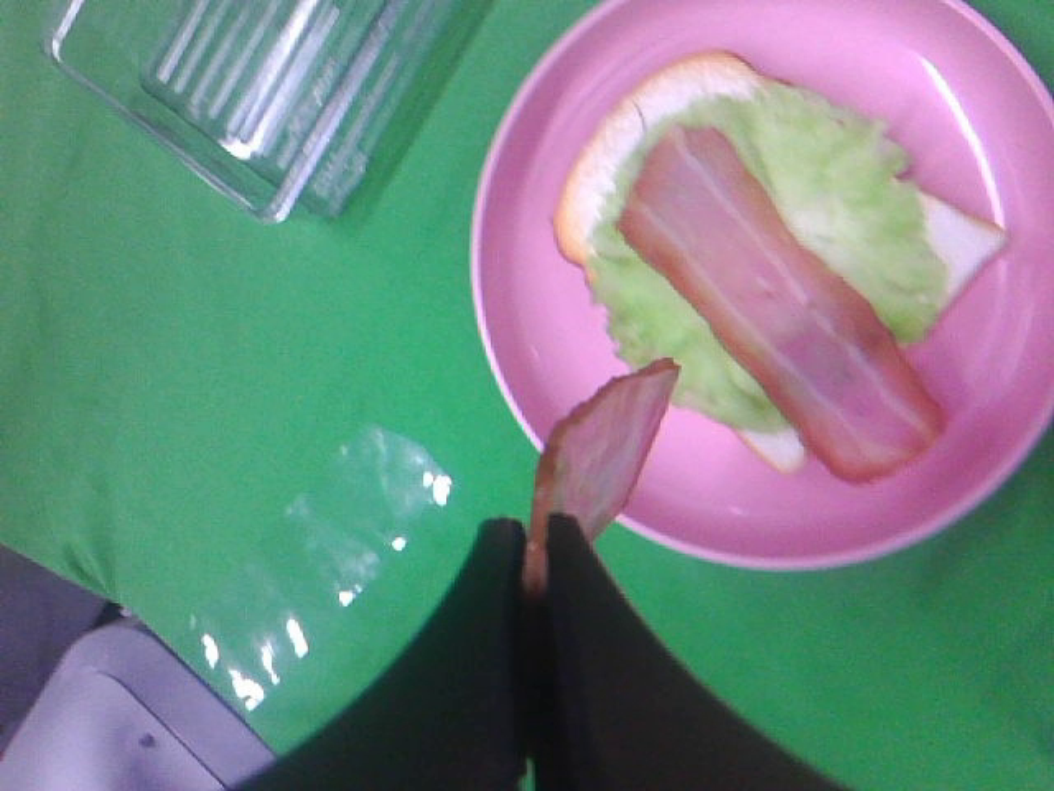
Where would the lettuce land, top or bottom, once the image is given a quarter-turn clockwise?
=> Bottom
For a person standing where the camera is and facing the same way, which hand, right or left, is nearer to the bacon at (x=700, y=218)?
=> Right
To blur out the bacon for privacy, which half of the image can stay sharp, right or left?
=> Left
